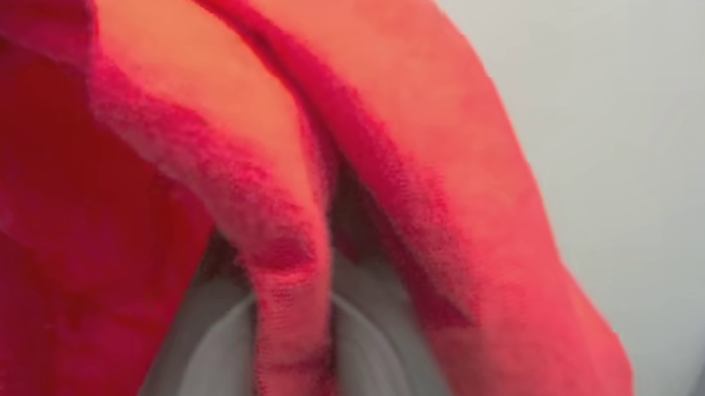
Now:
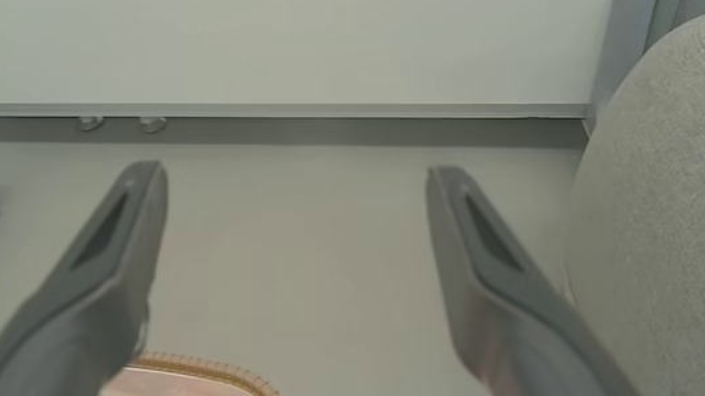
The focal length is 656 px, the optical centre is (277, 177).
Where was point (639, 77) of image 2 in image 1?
out of view
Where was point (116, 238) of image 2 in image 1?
on the gripper
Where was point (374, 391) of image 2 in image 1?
out of view
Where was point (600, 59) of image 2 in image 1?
[699, 379]
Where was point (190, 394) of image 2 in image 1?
out of view
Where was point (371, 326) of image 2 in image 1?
out of view
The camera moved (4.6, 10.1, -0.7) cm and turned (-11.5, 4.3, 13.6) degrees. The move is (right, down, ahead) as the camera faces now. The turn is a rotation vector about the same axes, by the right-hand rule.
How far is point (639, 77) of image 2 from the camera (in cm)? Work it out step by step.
In image 1: out of view, so can't triangulate
Depth by eye: about 44.5 cm
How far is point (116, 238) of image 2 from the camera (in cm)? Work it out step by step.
In image 1: it moves with the camera, so can't triangulate
Depth by eye: about 9.2 cm
